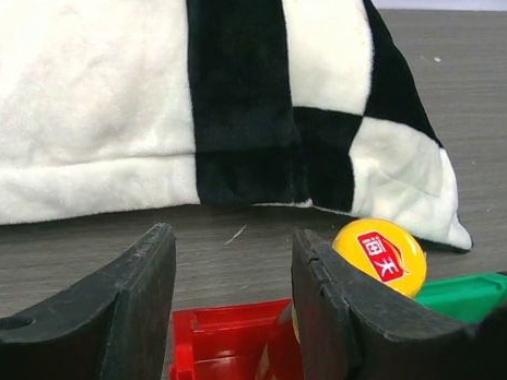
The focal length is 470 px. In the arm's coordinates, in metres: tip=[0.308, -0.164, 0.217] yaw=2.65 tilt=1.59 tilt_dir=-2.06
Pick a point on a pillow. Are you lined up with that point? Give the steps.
Pillow: at (58, 68)
Going straight down, the gripper lands at: (203, 378)
Gap right in the image ≈ -0.097 m
Gap up in the image ≈ 0.147 m
Image right, in the arm's axes = (cos(yaw), sin(yaw)) = (cos(2.65), sin(2.65)) = (-0.882, 0.472)
Image up, in the arm's axes = (-sin(yaw), cos(yaw)) = (-0.472, -0.882)
Move = gap right × image right + gap up × image up = -0.097 × (-0.882, 0.472) + 0.147 × (-0.472, -0.882) = (0.016, -0.175) m
New position = tip + move = (0.308, -0.164) + (0.016, -0.175) = (0.324, -0.339) m
Length of the move = √(0.016² + (-0.175)²) = 0.176 m
Lined up (within 0.02 m)? 0.176 ≥ 0.02, so no
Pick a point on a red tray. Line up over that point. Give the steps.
Red tray: at (219, 333)
Going straight down, the gripper lands at: (203, 378)
Gap right in the image ≈ 0.011 m
Gap up in the image ≈ 0.040 m
Image right, in the arm's axes = (cos(yaw), sin(yaw)) = (cos(2.65), sin(2.65)) = (-0.882, 0.472)
Image up, in the arm's axes = (-sin(yaw), cos(yaw)) = (-0.472, -0.882)
Move = gap right × image right + gap up × image up = 0.011 × (-0.882, 0.472) + 0.040 × (-0.472, -0.882) = (-0.029, -0.030) m
New position = tip + move = (0.308, -0.164) + (-0.029, -0.030) = (0.279, -0.194) m
Length of the move = √((-0.029)² + (-0.030)²) = 0.042 m
Already lined up (within 0.02 m)? 0.042 ≥ 0.02, so no
